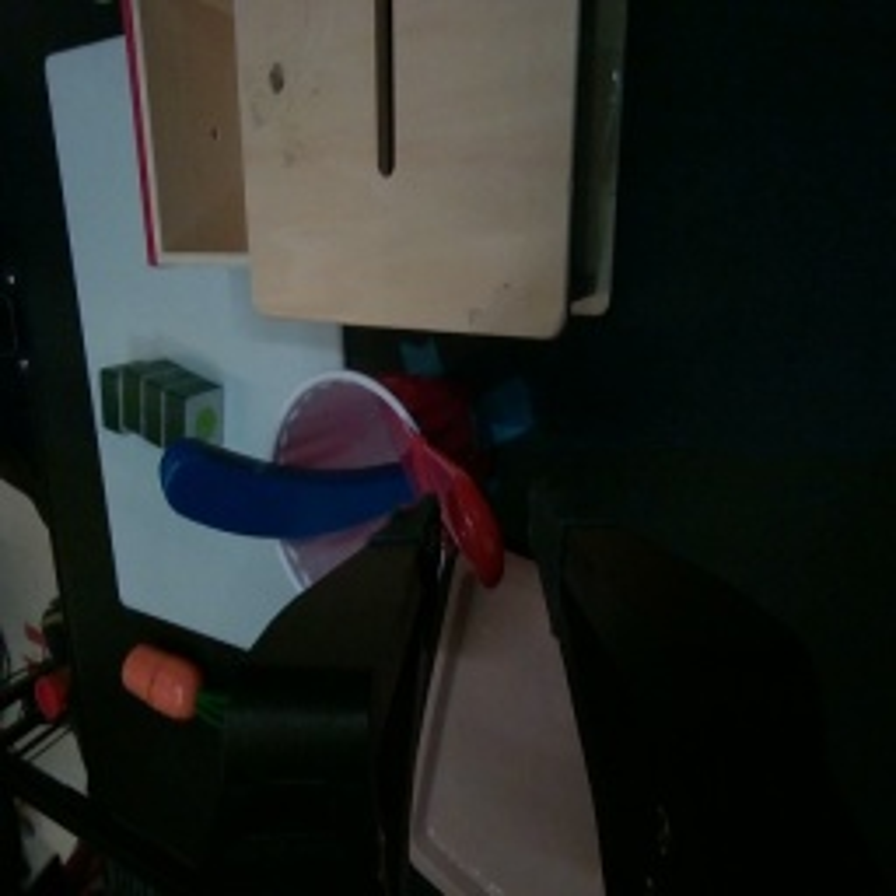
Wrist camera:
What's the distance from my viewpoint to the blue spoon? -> The depth of the blue spoon is 0.24m.
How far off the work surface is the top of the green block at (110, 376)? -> Measured up from the work surface, the highest point of the green block at (110, 376) is at 0.04m.
